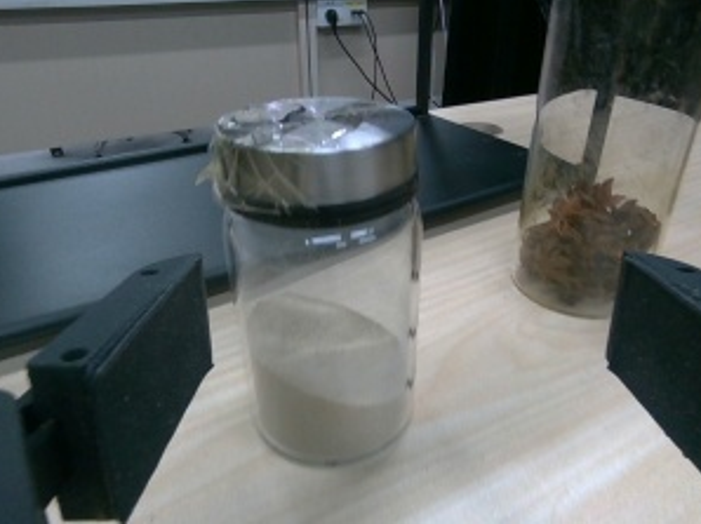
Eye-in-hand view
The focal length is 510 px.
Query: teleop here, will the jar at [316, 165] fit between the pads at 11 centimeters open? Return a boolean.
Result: True
